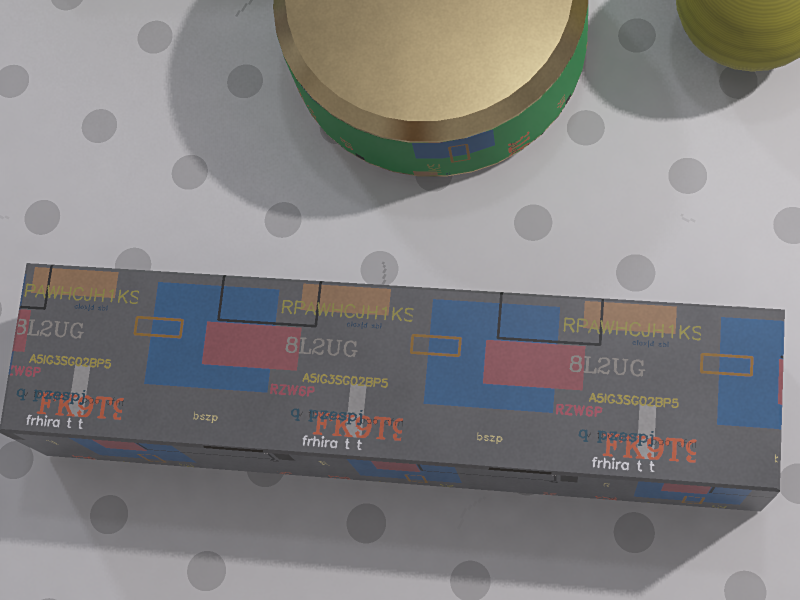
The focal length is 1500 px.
how far apart pixel (219, 43) and the box at (401, 384) About 131 millimeters
how far apart pixel (708, 354) and pixel (724, 467) About 28 millimeters
how far apart pixel (115, 432) and pixel (222, 331) About 36 millimeters
